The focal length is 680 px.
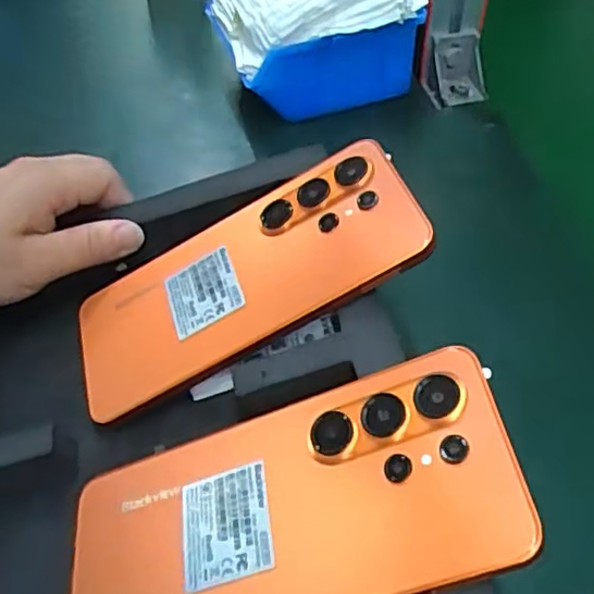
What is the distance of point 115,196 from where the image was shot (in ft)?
1.188

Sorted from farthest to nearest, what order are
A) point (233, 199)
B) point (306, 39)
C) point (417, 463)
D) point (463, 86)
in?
point (463, 86) → point (306, 39) → point (233, 199) → point (417, 463)

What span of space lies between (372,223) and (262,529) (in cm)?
13.3

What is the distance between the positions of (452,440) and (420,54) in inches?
13.48

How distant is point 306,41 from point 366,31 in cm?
4.0

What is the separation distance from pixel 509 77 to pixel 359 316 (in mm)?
1152

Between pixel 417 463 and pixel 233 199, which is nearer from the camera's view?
pixel 417 463

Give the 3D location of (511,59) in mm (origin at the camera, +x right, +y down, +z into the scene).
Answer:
(393, -435, 1230)

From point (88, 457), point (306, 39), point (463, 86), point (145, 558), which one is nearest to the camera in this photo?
point (145, 558)

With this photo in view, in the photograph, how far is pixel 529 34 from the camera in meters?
1.168

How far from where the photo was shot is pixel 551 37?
3.826 feet

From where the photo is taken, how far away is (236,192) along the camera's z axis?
347 mm

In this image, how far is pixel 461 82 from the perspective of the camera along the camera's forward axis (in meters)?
0.502

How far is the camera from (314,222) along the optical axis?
11.99 inches

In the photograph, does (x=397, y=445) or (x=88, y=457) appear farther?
(x=88, y=457)

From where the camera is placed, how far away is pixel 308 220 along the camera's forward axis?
0.306m

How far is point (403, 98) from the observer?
50.7 cm

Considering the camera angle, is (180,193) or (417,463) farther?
(180,193)

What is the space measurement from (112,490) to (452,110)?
0.355 metres

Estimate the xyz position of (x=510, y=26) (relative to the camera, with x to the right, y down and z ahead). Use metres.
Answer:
(0.365, -0.462, 1.149)

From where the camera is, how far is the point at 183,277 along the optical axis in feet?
1.056

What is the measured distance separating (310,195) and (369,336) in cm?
7.5

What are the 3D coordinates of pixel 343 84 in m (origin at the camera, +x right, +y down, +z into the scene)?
(0.033, -0.149, 0.473)
